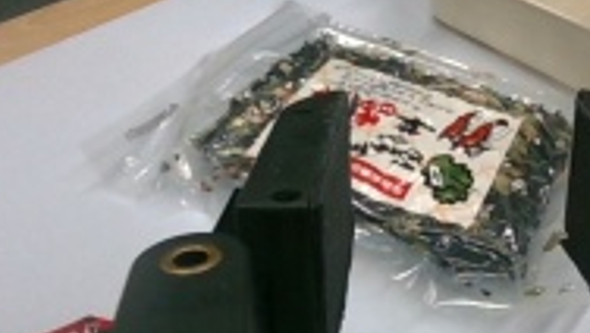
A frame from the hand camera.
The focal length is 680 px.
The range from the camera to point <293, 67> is 407 mm.
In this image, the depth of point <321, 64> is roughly 409 mm.
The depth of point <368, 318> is 291 mm.
